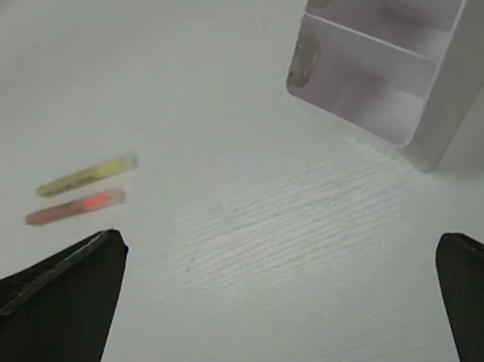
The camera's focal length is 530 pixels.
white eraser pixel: Can't see any white eraser
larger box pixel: (460,50)
